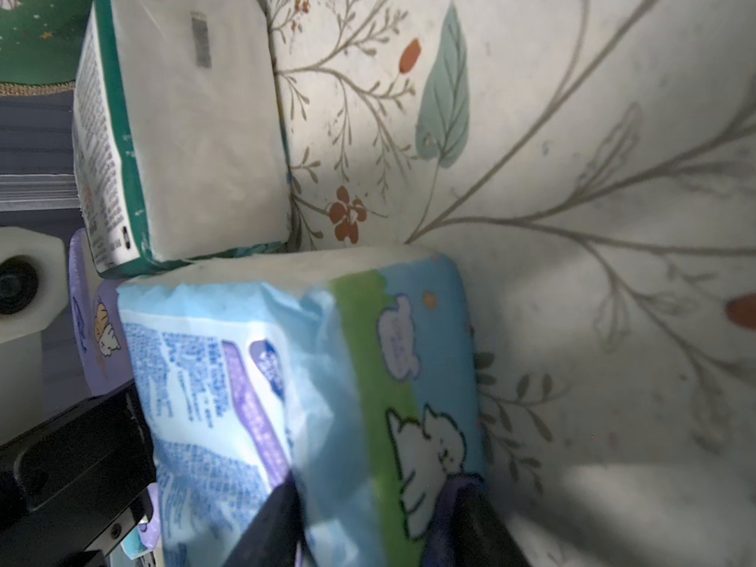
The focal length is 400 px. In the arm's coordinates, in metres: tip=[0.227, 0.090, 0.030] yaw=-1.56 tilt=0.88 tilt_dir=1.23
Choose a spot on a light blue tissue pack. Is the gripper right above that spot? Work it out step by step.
Light blue tissue pack: pixel (305, 366)
Going straight down, the gripper lands at: (384, 508)
Gap right in the image ≈ 0.003 m
Gap up in the image ≈ 0.040 m
Image right, in the arm's axes = (cos(yaw), sin(yaw)) = (cos(-1.56), sin(-1.56)) = (0.011, -1.000)
Image up, in the arm's axes = (-sin(yaw), cos(yaw)) = (1.000, 0.011)
Move = gap right · image right + gap up · image up = 0.003 · (0.011, -1.000) + 0.040 · (1.000, 0.011) = (0.040, -0.003) m
Goal = tip + move = (0.227, 0.090) + (0.040, -0.003) = (0.267, 0.087) m
Distance to move = √(0.040² + (-0.003)²) = 0.040 m
Lined up (within 0.02 m)? 0.040 ≥ 0.02, so no
